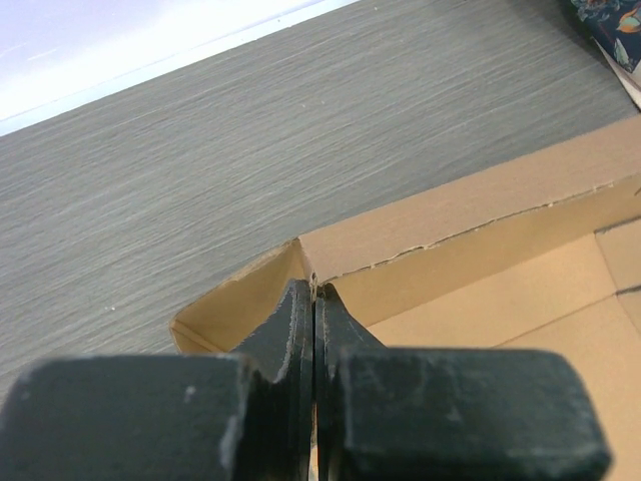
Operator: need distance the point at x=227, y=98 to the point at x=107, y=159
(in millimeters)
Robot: 139 mm.
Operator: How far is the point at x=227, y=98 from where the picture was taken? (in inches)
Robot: 16.6 in.
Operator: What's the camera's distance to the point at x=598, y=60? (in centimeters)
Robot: 43.4 cm.
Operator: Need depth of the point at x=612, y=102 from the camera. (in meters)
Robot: 0.416 m.
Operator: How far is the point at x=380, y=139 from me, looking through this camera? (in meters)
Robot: 0.404 m.
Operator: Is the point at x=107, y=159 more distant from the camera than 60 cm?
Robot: No.
